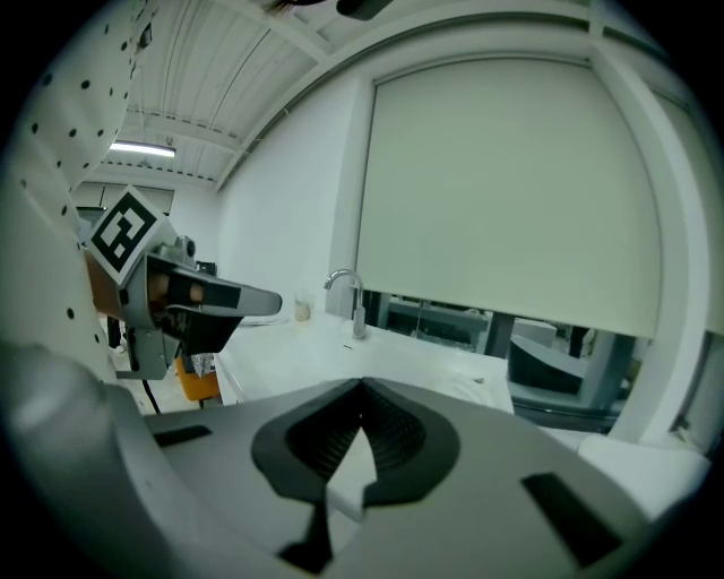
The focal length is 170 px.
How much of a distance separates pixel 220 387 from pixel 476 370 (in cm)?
102.3

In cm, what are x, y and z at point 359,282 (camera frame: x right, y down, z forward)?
(-1.1, -1.5, 59.8)

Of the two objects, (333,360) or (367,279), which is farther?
(367,279)

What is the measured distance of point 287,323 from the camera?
740 millimetres

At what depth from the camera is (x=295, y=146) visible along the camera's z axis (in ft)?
3.500

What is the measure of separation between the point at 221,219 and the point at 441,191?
366.7cm

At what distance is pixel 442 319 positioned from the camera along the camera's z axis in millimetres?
1145

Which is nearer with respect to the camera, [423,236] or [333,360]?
[333,360]

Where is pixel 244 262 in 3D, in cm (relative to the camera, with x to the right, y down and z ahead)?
(-119.1, -23.9, 152.4)

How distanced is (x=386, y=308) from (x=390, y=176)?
887mm

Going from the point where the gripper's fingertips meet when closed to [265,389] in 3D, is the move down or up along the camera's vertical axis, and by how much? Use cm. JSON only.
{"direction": "down", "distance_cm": 15.2}

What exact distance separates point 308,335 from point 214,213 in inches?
191.51

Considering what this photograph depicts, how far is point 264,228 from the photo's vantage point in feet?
4.149

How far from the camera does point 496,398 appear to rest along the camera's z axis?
283 mm

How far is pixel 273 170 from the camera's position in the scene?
1.269 m

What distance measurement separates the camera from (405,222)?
29.84 inches

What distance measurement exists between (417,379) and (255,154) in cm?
291.5

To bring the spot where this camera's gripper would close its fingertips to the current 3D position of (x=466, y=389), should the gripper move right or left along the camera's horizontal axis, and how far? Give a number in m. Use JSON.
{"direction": "right", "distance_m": 0.193}

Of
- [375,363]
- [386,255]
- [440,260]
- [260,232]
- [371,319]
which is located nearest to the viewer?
[375,363]

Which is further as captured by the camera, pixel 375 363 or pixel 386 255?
pixel 386 255

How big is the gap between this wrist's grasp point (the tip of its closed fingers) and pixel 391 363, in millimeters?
427

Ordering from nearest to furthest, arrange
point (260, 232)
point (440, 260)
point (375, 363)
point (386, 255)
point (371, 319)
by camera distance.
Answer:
point (375, 363), point (440, 260), point (386, 255), point (371, 319), point (260, 232)

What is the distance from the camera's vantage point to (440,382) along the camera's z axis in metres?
0.287

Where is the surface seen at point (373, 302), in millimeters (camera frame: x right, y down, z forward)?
(77, 108, 1136)

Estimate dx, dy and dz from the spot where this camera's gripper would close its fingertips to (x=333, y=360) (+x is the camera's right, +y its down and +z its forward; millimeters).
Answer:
(-83, 175, 392)

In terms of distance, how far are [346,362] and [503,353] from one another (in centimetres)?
62.9

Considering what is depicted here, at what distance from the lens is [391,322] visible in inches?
53.77
